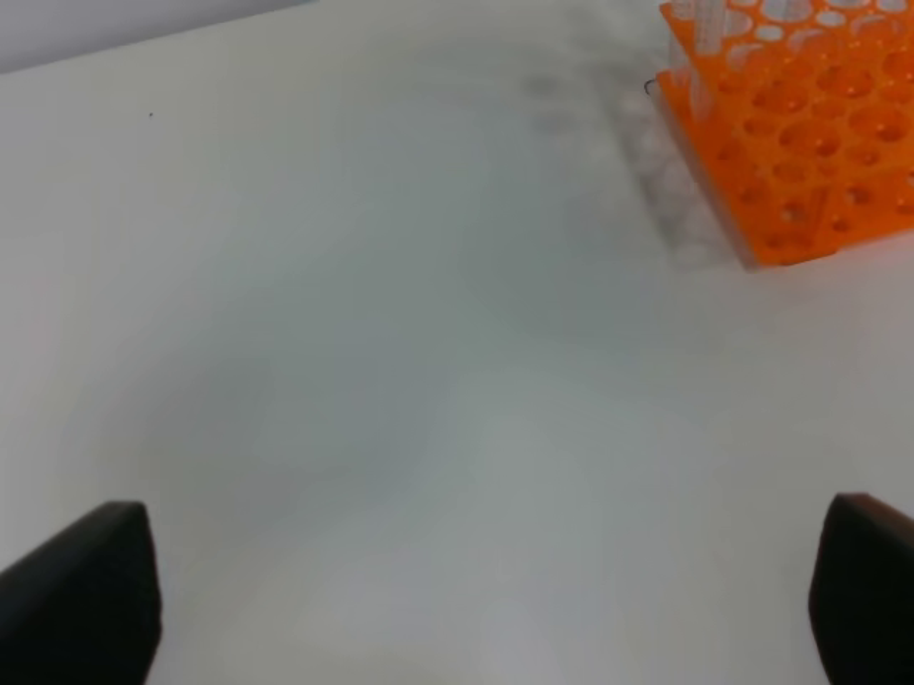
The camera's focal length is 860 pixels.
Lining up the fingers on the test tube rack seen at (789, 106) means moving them 15.9 cm to the right and 1.7 cm up.
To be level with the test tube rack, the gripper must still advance 34.2 cm.
